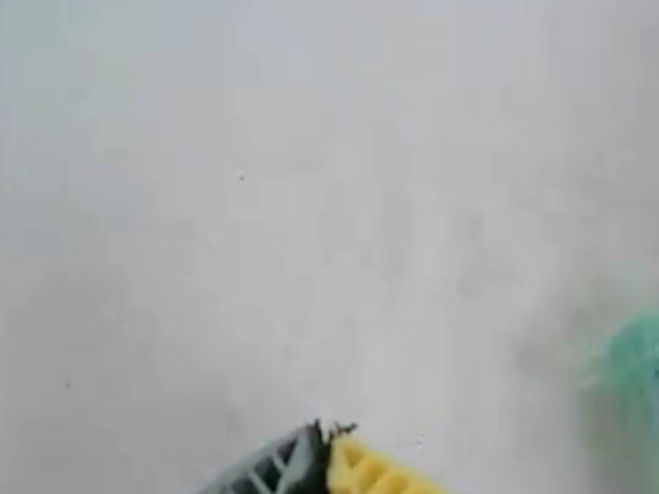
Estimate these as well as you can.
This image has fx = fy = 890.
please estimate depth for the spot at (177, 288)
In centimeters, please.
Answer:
~22.6 cm
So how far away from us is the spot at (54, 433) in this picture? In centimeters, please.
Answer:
~21.4 cm
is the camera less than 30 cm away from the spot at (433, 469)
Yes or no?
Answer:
Yes
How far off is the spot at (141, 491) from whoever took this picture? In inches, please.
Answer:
~7.9 in
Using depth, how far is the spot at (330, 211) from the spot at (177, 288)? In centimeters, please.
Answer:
~4.3 cm
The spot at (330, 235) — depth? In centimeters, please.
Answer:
~22.2 cm
